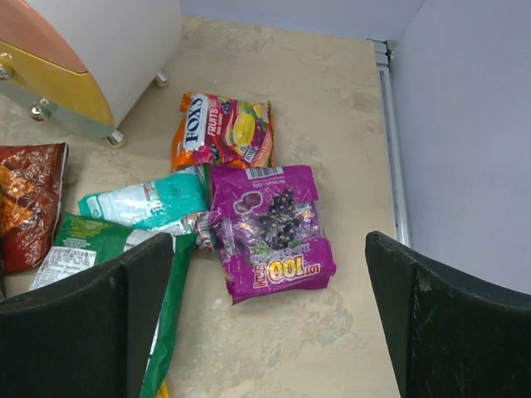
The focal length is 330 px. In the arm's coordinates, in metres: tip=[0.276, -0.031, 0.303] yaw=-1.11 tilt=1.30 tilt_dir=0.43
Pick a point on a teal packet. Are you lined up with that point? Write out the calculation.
Teal packet: pixel (170, 205)
Going straight down, the gripper lands at: (247, 302)
Offset right in the picture ≈ -0.102 m
Offset up in the picture ≈ 0.116 m
Picture right, in the arm's axes = (cos(yaw), sin(yaw)) = (cos(-1.11), sin(-1.11)) = (0.445, -0.896)
Picture up, in the arm's axes = (-sin(yaw), cos(yaw)) = (0.896, 0.445)
Move = offset right × picture right + offset up × picture up = -0.102 × (0.445, -0.896) + 0.116 × (0.896, 0.445) = (0.059, 0.143) m
Goal = tip + move = (0.276, -0.031) + (0.059, 0.143) = (0.335, 0.112) m
Length of the move = √(0.059² + 0.143²) = 0.155 m
Lined up (within 0.02 m)? 0.155 ≥ 0.02, so no
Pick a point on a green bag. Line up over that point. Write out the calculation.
Green bag: pixel (87, 242)
Going straight down, the gripper lands at: (247, 302)
Offset right in the picture ≈ -0.188 m
Offset up in the picture ≈ 0.062 m
Picture right, in the arm's axes = (cos(yaw), sin(yaw)) = (cos(-1.11), sin(-1.11)) = (0.445, -0.896)
Picture up, in the arm's axes = (-sin(yaw), cos(yaw)) = (0.896, 0.445)
Move = offset right × picture right + offset up × picture up = -0.188 × (0.445, -0.896) + 0.062 × (0.896, 0.445) = (-0.028, 0.196) m
Goal = tip + move = (0.276, -0.031) + (-0.028, 0.196) = (0.248, 0.165) m
Length of the move = √((-0.028)² + 0.196²) = 0.198 m
Already lined up (within 0.02 m)? 0.198 ≥ 0.02, so no
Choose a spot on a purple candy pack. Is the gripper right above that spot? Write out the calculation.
Purple candy pack: pixel (274, 249)
Going straight down, the gripper lands at: (247, 302)
Offset right in the picture ≈ 0.031 m
Offset up in the picture ≈ 0.060 m
Picture right, in the arm's axes = (cos(yaw), sin(yaw)) = (cos(-1.11), sin(-1.11)) = (0.445, -0.896)
Picture up, in the arm's axes = (-sin(yaw), cos(yaw)) = (0.896, 0.445)
Move = offset right × picture right + offset up × picture up = 0.031 × (0.445, -0.896) + 0.060 × (0.896, 0.445) = (0.068, -0.001) m
Goal = tip + move = (0.276, -0.031) + (0.068, -0.001) = (0.344, -0.032) m
Length of the move = √(0.068² + (-0.001)²) = 0.068 m
Lined up (within 0.02 m)? 0.068 ≥ 0.02, so no
